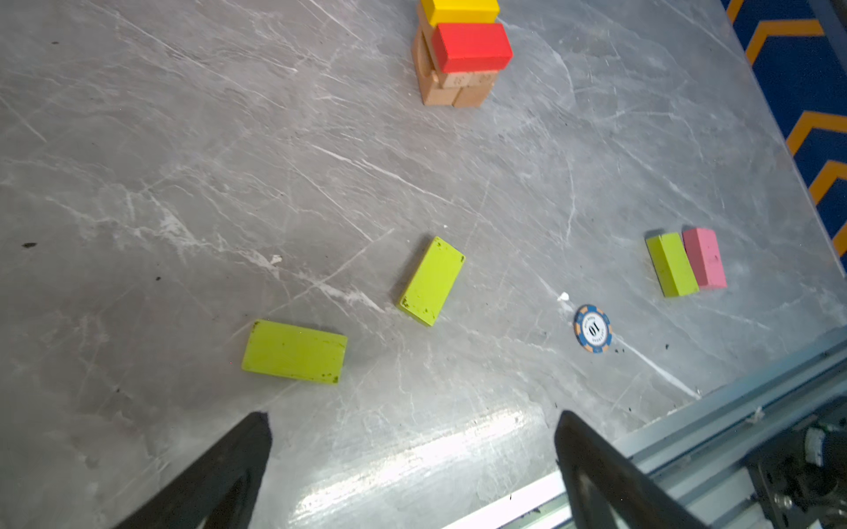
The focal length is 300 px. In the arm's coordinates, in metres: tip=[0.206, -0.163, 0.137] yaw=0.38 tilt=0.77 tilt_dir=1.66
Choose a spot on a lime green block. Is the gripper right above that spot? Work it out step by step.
Lime green block: at (289, 351)
Spot straight below the gripper: (360, 383)
Gap right in the picture: about -0.048 m
Gap up in the picture: about 0.022 m
Picture right, in the arm's axes = (cos(yaw), sin(yaw)) = (cos(0.38), sin(0.38)) = (0.929, 0.371)
Picture up, in the arm's axes = (-sin(yaw), cos(yaw)) = (-0.371, 0.929)
Move = gap right * picture right + gap up * picture up = -0.048 * (0.929, 0.371) + 0.022 * (-0.371, 0.929) = (-0.053, 0.003) m
New position = tip + move = (0.206, -0.163) + (-0.053, 0.003) = (0.153, -0.160) m
Distance to move = sqrt((-0.053)^2 + 0.003^2) = 0.053 m
Lined up (within 0.02 m)? 0.053 >= 0.02, so no
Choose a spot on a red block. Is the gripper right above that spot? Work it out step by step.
Red block: at (469, 46)
Spot straight below the gripper: (360, 383)
Gap right in the picture: about 0.064 m
Gap up in the picture: about 0.233 m
Picture right, in the arm's axes = (cos(yaw), sin(yaw)) = (cos(0.38), sin(0.38)) = (0.929, 0.371)
Picture up, in the arm's axes = (-sin(yaw), cos(yaw)) = (-0.371, 0.929)
Move = gap right * picture right + gap up * picture up = 0.064 * (0.929, 0.371) + 0.233 * (-0.371, 0.929) = (-0.027, 0.240) m
New position = tip + move = (0.206, -0.163) + (-0.027, 0.240) = (0.179, 0.077) m
Distance to move = sqrt((-0.027)^2 + 0.240^2) = 0.242 m
Lined up (within 0.02 m)? 0.242 >= 0.02, so no
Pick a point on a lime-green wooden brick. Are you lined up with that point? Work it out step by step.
Lime-green wooden brick: at (675, 272)
Spot straight below the gripper: (360, 383)
Gap right in the picture: about 0.310 m
Gap up in the picture: about 0.091 m
Picture right, in the arm's axes = (cos(yaw), sin(yaw)) = (cos(0.38), sin(0.38)) = (0.929, 0.371)
Picture up, in the arm's axes = (-sin(yaw), cos(yaw)) = (-0.371, 0.929)
Move = gap right * picture right + gap up * picture up = 0.310 * (0.929, 0.371) + 0.091 * (-0.371, 0.929) = (0.254, 0.200) m
New position = tip + move = (0.206, -0.163) + (0.254, 0.200) = (0.460, 0.037) m
Distance to move = sqrt(0.254^2 + 0.200^2) = 0.323 m
Lined up (within 0.02 m)? 0.323 >= 0.02, so no
